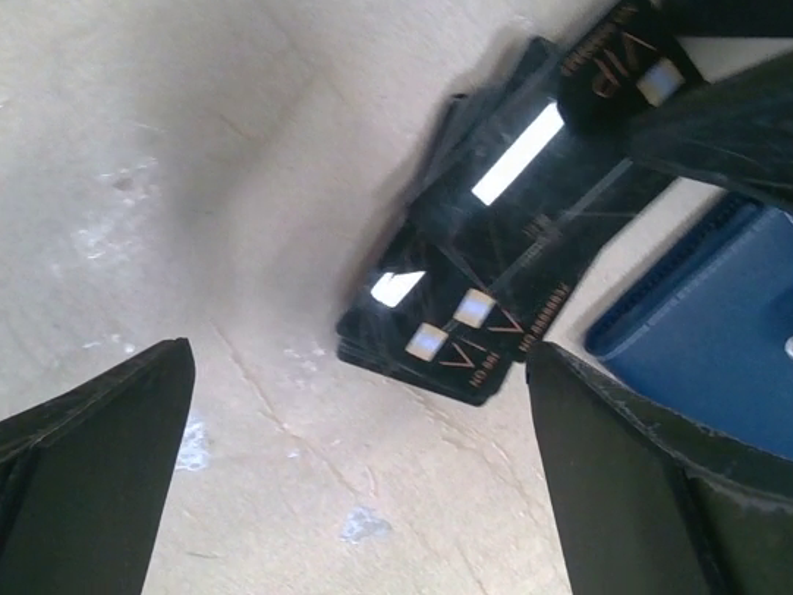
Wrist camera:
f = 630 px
I need to center on the card holder at x=749, y=334. Shift left or right?

right

If the end effector travels 2 cm straight along where it's pointed, does it stop short of the card holder at x=749, y=334? Write 1 for yes and 0 for no.

1

